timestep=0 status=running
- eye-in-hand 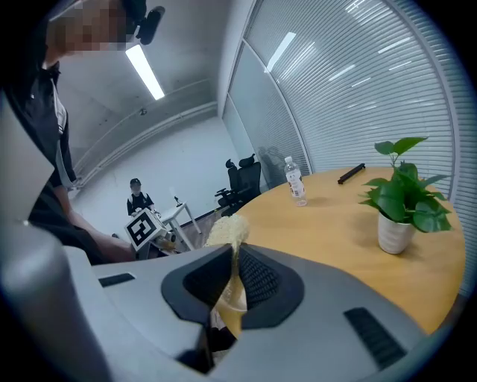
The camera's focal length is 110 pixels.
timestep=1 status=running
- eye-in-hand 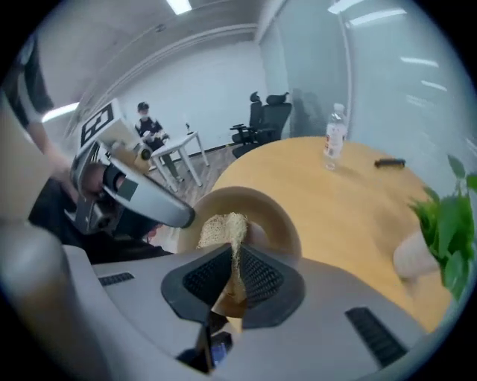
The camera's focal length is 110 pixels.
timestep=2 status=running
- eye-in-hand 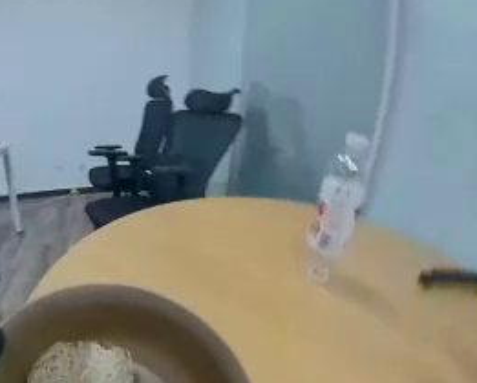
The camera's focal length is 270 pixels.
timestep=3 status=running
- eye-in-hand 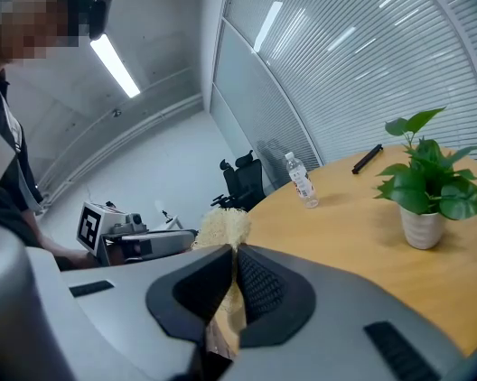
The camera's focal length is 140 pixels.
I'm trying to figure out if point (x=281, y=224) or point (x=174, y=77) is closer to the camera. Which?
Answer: Point (x=281, y=224)
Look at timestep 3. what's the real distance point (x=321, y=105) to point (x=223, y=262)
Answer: 105.2 centimeters
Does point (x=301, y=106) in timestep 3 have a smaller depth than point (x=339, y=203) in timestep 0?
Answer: No
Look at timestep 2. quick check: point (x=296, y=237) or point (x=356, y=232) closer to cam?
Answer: Point (x=296, y=237)
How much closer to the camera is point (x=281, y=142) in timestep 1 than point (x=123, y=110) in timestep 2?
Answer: 214.6 centimeters
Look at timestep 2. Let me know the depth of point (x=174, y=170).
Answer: 127.2 centimeters
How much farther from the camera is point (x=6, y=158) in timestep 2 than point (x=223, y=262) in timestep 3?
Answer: 163.8 centimeters
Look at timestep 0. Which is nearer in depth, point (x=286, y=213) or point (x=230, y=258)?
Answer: Point (x=230, y=258)
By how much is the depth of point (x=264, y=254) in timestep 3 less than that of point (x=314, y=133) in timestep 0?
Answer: 69.4 centimeters
